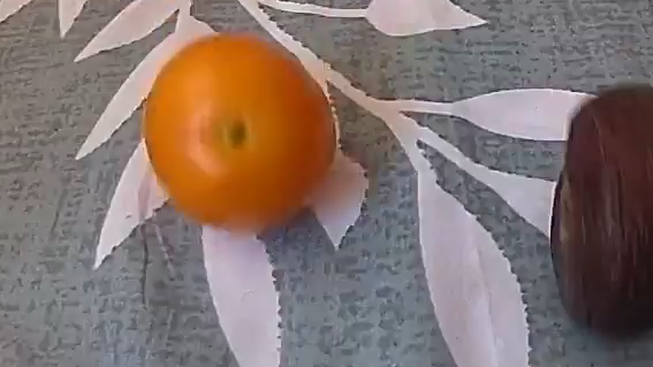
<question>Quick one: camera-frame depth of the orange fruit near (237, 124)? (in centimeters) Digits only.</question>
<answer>11.0</answer>
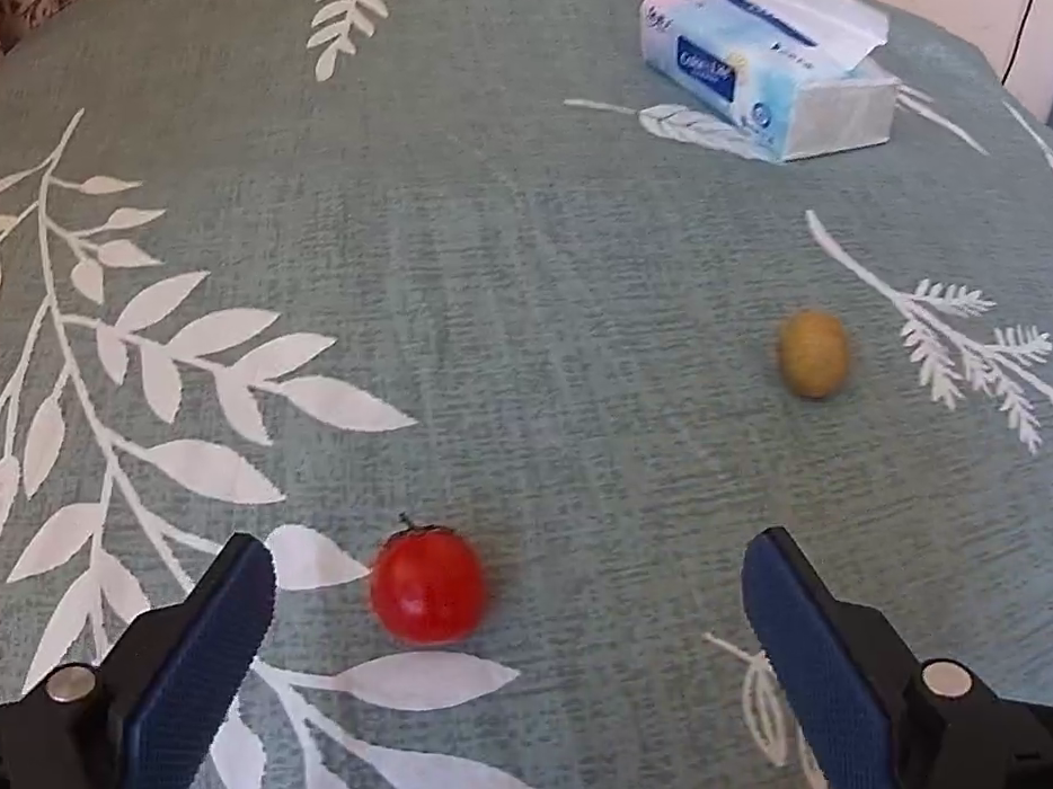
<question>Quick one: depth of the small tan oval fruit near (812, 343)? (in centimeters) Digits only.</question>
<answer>20.3</answer>
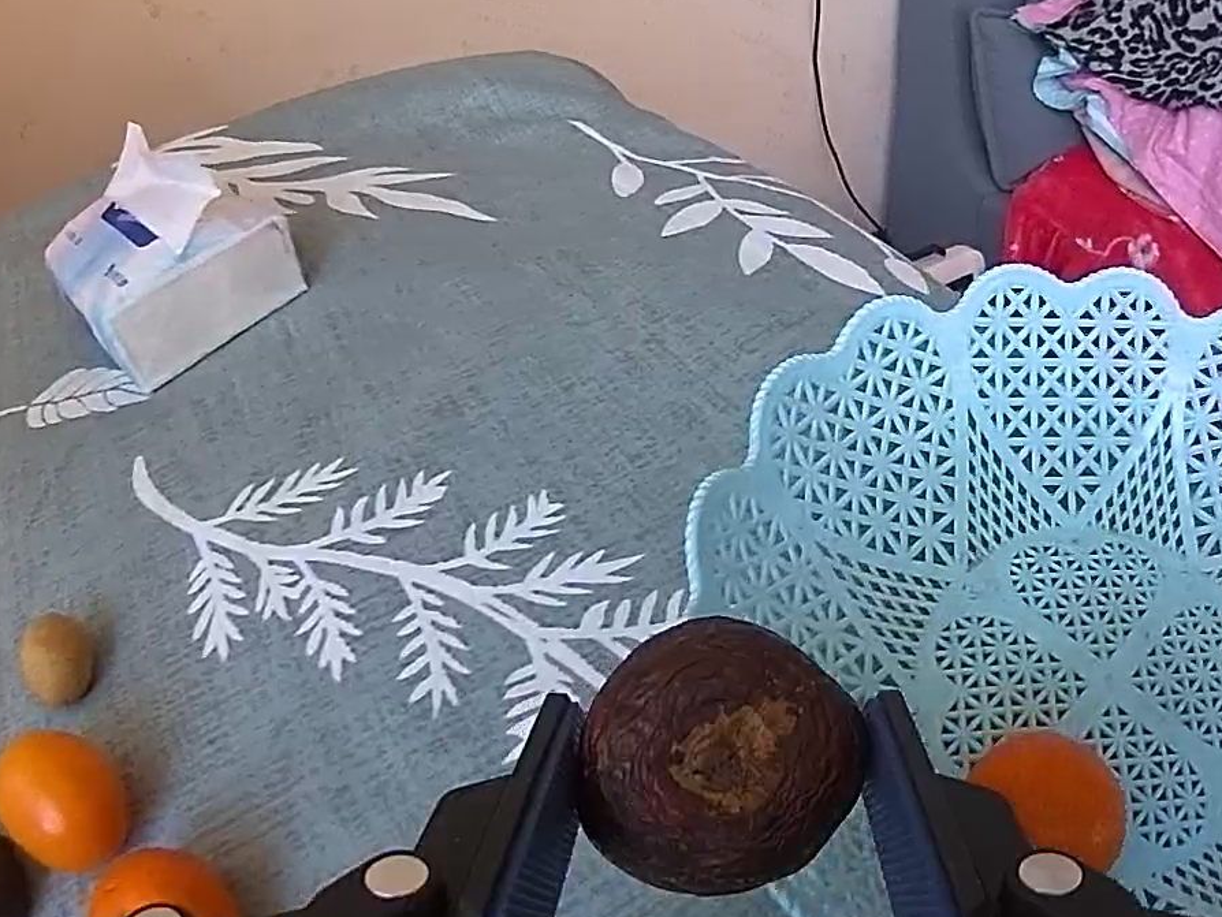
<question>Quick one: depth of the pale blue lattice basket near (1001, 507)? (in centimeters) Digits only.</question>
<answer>23.9</answer>
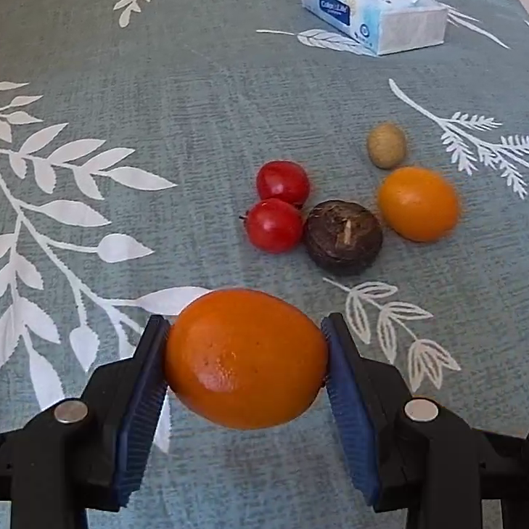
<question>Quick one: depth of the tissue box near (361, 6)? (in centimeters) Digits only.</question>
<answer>34.5</answer>
